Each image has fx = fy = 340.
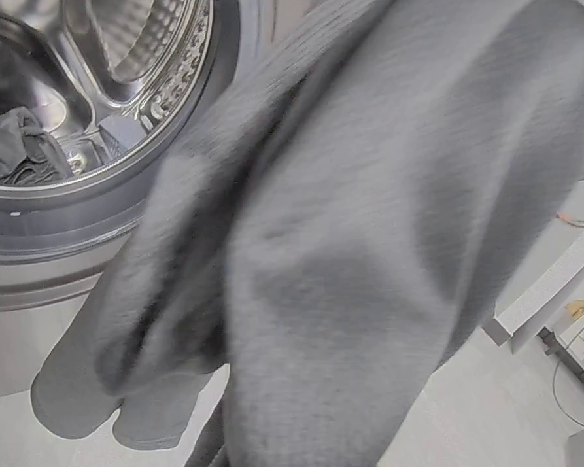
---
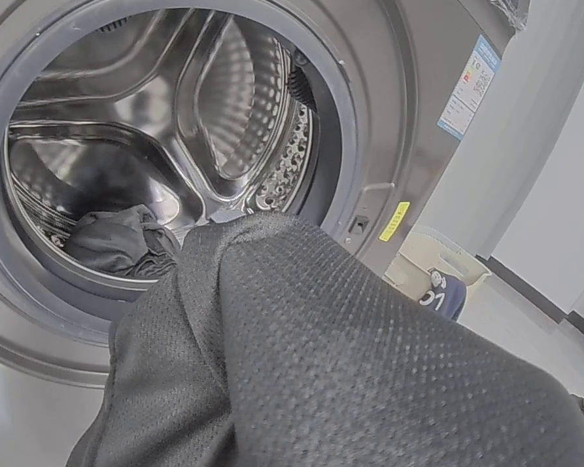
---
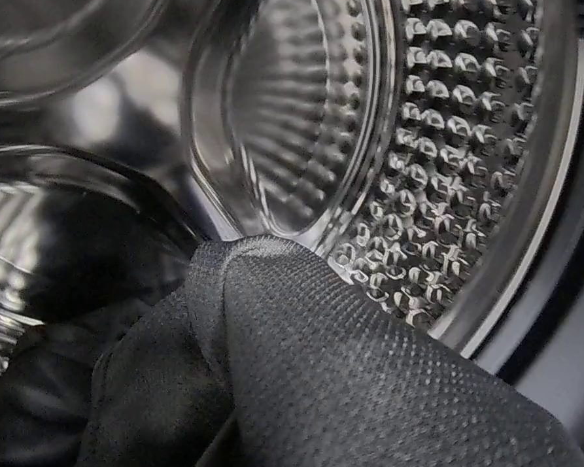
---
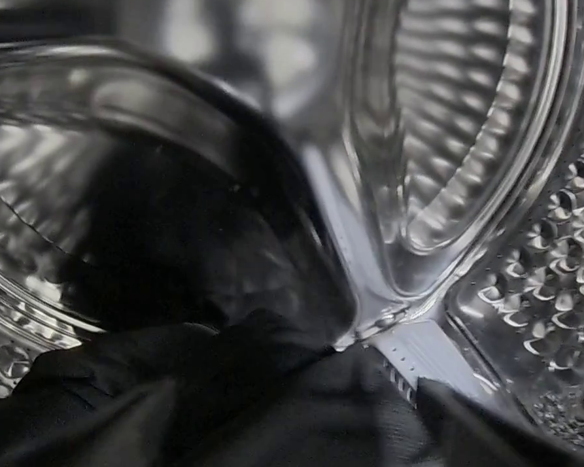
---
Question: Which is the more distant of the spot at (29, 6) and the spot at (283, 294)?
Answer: That would be the spot at (283, 294).

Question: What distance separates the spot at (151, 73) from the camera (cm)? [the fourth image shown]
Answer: Depth: 13.5 centimetres.

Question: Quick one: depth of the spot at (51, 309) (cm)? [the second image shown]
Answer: That's 24.5 centimetres.

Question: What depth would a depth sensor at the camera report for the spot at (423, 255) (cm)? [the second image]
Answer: Roughly 106.6 centimetres.

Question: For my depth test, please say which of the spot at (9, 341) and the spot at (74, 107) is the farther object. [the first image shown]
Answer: Farther: the spot at (74, 107)

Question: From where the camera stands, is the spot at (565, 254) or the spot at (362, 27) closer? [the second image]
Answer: It looks like the spot at (362, 27) is nearer.

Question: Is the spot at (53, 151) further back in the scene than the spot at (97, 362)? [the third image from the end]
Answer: Yes.

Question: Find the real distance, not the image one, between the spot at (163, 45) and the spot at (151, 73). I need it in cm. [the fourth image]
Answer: My estimate is 1.4 centimetres.

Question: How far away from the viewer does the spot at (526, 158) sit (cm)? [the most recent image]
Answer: Somewhere near 23.6 centimetres.

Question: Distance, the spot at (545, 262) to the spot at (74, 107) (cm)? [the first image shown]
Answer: 200.5 centimetres

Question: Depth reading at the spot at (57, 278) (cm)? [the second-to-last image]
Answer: About 28.8 centimetres from the camera.

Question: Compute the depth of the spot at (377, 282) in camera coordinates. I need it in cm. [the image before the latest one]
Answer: I'd say 33.4 centimetres.

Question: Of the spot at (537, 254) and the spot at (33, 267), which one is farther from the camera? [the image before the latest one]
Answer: The spot at (33, 267) is further away.

